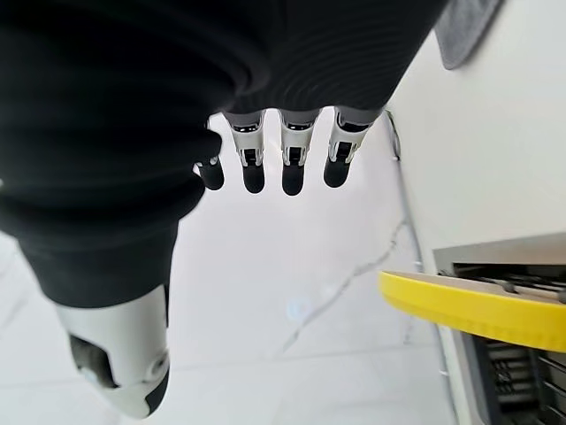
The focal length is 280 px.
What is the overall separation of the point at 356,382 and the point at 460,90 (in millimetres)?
549

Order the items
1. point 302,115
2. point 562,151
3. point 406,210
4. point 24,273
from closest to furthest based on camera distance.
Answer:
point 302,115
point 562,151
point 406,210
point 24,273

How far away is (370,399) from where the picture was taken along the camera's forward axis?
577 mm

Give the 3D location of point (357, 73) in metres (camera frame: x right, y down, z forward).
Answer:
(0.026, -0.045, 0.081)

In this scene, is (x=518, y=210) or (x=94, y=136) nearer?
(x=94, y=136)

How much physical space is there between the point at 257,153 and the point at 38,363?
2.843 ft

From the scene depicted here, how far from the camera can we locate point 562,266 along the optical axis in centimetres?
20.0

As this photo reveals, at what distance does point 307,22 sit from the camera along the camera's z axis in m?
0.06

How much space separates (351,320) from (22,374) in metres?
0.83

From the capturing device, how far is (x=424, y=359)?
0.56m

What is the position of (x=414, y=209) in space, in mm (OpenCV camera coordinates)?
(287, -36, 555)

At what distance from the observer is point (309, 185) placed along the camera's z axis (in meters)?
0.64

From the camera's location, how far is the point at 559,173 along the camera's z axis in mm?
193

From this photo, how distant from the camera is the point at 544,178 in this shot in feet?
0.68

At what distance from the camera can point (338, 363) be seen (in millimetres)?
596

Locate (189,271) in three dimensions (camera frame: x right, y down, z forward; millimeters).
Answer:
(-197, 108, 686)

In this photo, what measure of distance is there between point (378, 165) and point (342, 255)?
0.693ft

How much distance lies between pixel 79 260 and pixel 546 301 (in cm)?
19.2

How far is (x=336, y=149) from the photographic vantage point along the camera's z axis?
0.15 meters

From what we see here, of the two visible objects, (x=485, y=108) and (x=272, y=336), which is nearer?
(x=485, y=108)

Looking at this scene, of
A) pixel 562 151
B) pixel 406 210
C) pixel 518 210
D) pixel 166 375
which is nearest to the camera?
pixel 166 375

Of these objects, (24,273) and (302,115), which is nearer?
(302,115)

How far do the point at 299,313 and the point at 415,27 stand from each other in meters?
0.60
